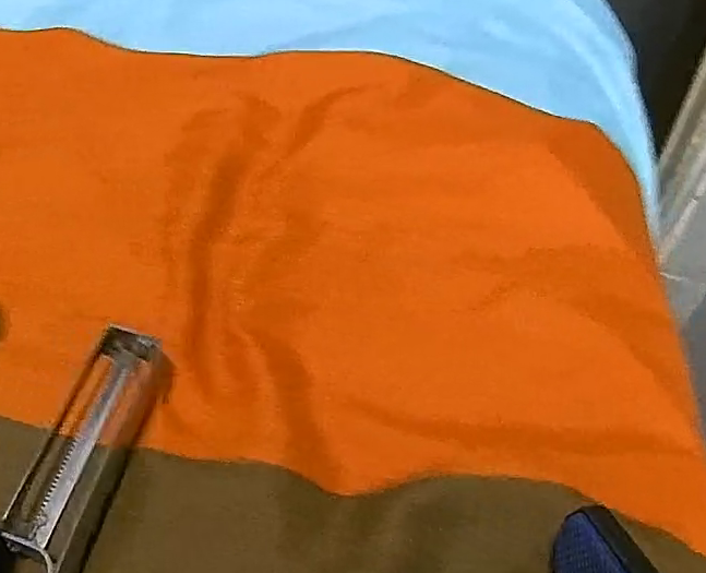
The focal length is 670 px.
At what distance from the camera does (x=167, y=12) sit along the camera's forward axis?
9.15 inches

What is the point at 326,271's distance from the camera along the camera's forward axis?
0.162m

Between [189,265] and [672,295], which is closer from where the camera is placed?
[189,265]

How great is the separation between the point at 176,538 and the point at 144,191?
0.097m

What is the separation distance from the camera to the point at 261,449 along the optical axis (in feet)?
0.414

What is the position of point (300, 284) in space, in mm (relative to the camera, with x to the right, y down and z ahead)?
(-12, -1, 158)

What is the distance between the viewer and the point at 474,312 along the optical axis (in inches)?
6.24

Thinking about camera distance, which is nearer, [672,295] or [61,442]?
[61,442]

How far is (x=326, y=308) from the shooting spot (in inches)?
6.07

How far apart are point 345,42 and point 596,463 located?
0.166 m

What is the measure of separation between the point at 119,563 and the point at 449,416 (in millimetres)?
72

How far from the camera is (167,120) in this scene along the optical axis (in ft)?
0.634

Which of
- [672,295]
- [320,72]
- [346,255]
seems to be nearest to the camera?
[346,255]

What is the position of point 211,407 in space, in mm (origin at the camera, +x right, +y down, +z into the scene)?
(-28, 24, 131)

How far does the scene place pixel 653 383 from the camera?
0.153 m

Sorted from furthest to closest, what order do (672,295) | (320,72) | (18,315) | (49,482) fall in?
(672,295), (320,72), (18,315), (49,482)

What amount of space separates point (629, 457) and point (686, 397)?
0.100 ft

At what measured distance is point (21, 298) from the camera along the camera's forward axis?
0.466 feet

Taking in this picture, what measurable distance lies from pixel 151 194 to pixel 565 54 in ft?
0.596

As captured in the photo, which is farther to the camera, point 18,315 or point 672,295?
point 672,295

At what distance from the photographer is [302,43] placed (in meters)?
0.227

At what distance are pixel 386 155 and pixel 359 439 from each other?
0.091m

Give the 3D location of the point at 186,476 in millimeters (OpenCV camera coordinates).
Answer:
(-31, 35, 119)
